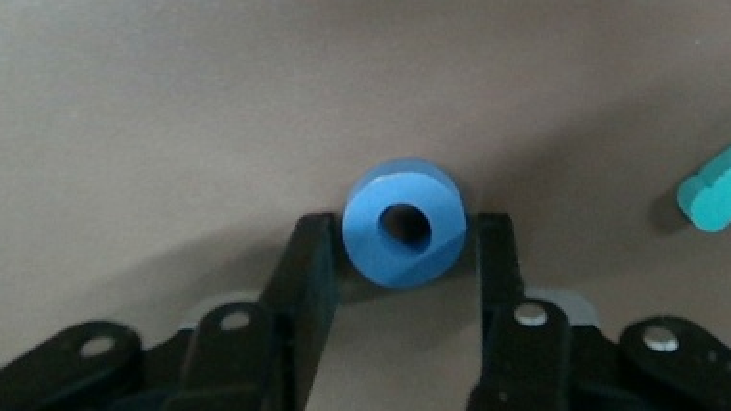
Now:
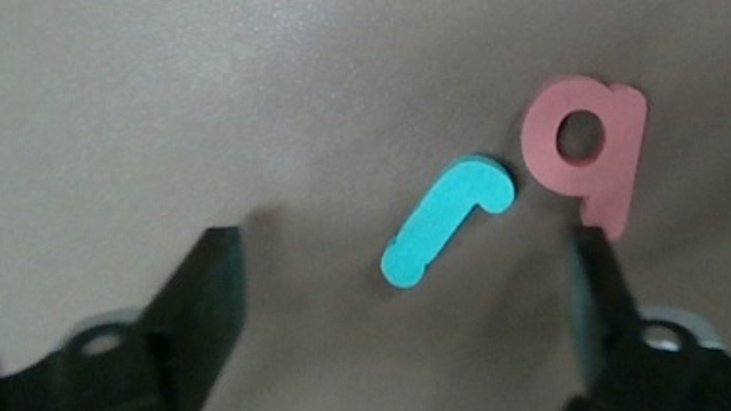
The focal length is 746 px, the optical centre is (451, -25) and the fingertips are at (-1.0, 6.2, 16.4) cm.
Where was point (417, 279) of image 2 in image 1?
[721, 227]
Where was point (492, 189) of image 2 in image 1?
out of view
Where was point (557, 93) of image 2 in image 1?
out of view
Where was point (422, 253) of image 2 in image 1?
out of view
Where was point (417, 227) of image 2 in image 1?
out of view
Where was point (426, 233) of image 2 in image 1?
out of view
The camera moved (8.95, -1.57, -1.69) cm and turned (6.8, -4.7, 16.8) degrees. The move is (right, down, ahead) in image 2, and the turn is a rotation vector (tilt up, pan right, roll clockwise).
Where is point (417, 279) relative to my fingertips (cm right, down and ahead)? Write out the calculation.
Same point in image 1: (721, 227)
Lens distortion: small
Without the rotation = (721, 227) rotated by (-6.8, 4.7, -16.8) degrees = (886, 233)
Parallax in x = 886 - 417 = 469 px
Pixels from centre = 886 - 451 = 435 px
Depth = (focal length * move right - pixels from centre * move ahead) / parallax = (746 * 8.95 - 435 * (-1.69)) / 469 = (6676.7 - (-735.15)) / 469 = 7411.85 / 469 = 15.8 cm
Right of the camera = (x - centre x) * depth / focal length = (417 - 451) * 15.8 / 746 = -0.7 cm
Down from the camera = (y - centre y) * depth / focal length = (279 - (-25)) * 15.8 / 746 = 6.4 cm
From the fingertips = (right, down, depth) - fingertips = (-0.7, 6.4, 15.8) - (-1.0, 6.2, 16.4) = (0.3, 0.2, -0.6) cm
Is that point where the fingertips would close? yes
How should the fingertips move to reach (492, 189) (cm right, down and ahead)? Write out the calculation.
Same point in image 1: out of view, so can't triangulate
Depth ≈ 15.7 cm
Right of the camera = (x - centre x) * depth / focal length = (492 - 451) * 15.7 / 746 = 0.9 cm
Down from the camera = (y - centre y) * depth / focal length = (189 - (-25)) * 15.7 / 746 = 4.5 cm
From the fingertips = (right, down, depth) - fingertips = (0.9, 4.5, 15.7) - (-1.0, 6.2, 16.4) = (1.9, -1.7, -0.7) cm
Is that point where the fingertips would close? maybe
